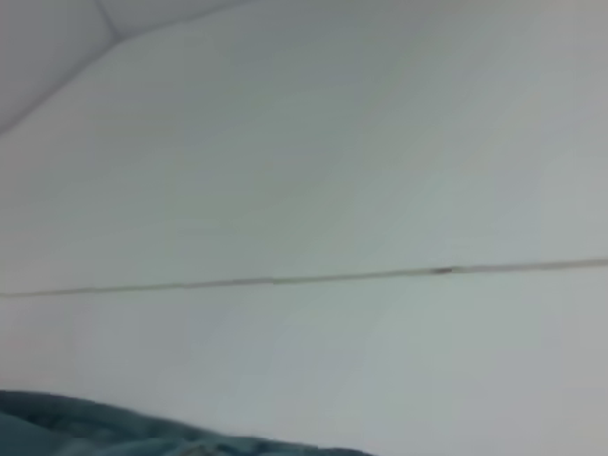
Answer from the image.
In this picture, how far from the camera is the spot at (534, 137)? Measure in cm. 50.8 cm
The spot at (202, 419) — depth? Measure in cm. 40.4 cm
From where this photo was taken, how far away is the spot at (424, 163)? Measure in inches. 21.2 in
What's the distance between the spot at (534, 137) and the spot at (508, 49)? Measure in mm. 159 mm
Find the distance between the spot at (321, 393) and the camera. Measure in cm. 38.4 cm
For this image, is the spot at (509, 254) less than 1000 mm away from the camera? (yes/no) Yes
